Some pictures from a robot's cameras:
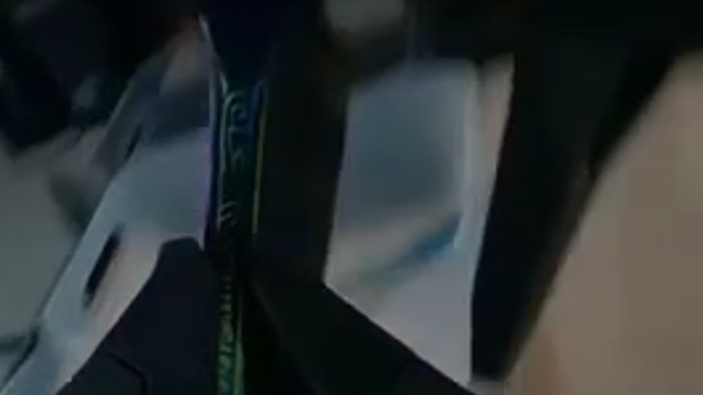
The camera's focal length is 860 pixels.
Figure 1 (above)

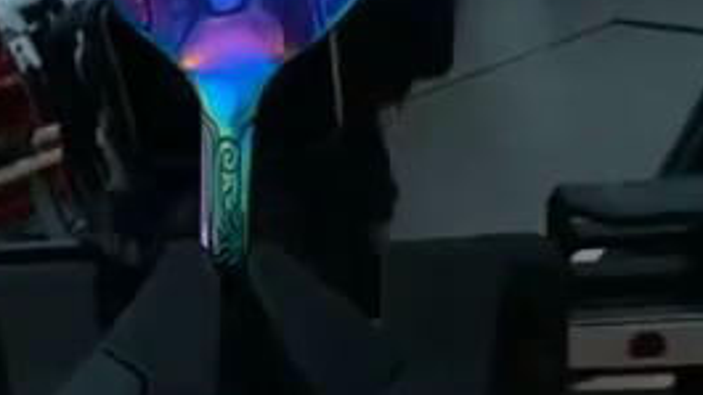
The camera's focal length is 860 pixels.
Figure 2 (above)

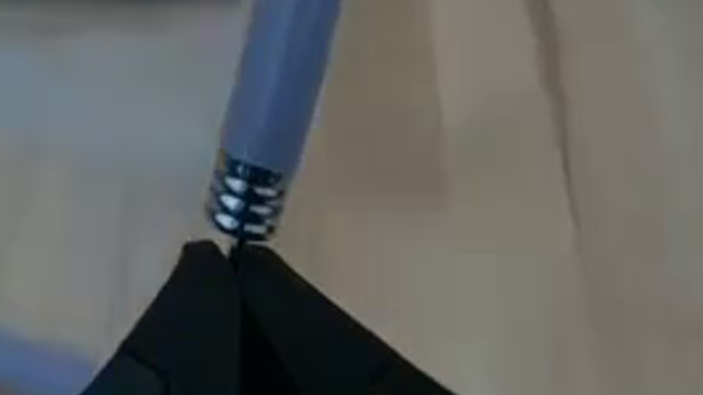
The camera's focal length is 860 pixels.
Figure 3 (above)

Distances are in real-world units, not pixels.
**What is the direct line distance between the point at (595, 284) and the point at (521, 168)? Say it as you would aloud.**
two inches

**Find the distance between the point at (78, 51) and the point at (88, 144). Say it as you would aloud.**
two inches

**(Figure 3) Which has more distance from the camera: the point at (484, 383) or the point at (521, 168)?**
the point at (521, 168)

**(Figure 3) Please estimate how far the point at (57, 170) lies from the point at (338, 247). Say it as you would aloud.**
four inches

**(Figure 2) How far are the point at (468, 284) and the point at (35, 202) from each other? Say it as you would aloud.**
ninety-eight inches

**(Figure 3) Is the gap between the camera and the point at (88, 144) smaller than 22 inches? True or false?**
true

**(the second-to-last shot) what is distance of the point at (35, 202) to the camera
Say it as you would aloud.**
ninety-seven inches

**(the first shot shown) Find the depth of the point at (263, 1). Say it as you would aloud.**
four inches

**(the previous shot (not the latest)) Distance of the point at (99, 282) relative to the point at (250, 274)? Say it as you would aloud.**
three inches

